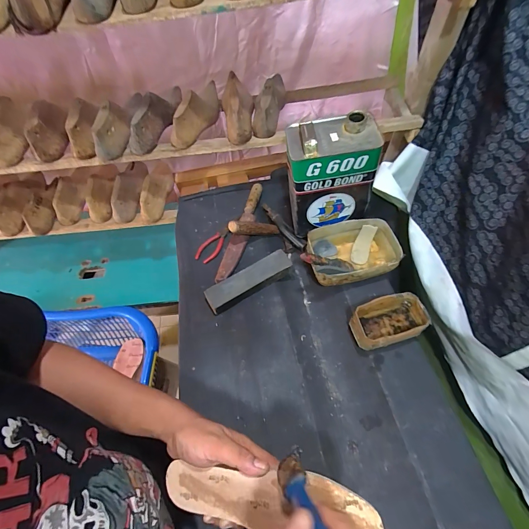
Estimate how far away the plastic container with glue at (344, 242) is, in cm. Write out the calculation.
Opposite edges: (311, 266), (400, 244)
True size ~ 19.8 cm
Apparent size = sqrt((400 - 311)**2 + (266 - 244)**2) = 92 px
Focal length ~ 290 px
Distance = focal length * true size / apparent size = 290 * 19.8 / 92 = 62.4 cm
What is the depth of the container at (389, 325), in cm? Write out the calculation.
Opposite edges: (351, 332), (425, 308)
True size ~ 14.8 cm
Apparent size = sqrt((425 - 351)**2 + (332 - 308)**2) = 78 px
Distance = focal length * true size / apparent size = 290 * 14.8 / 78 = 55.0 cm
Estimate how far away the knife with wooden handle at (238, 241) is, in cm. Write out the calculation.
Opposite edges: (261, 184), (222, 280)
True size ~ 25.2 cm
Apparent size = sqrt((261 - 222)**2 + (280 - 184)**2) = 104 px
Distance = focal length * true size / apparent size = 290 * 25.2 / 104 = 70.3 cm
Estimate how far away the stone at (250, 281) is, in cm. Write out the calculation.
Opposite edges: (209, 305), (290, 254)
True size ~ 21.1 cm
Apparent size = sqrt((290 - 209)**2 + (305 - 254)**2) = 96 px
Distance = focal length * true size / apparent size = 290 * 21.1 / 96 = 63.7 cm
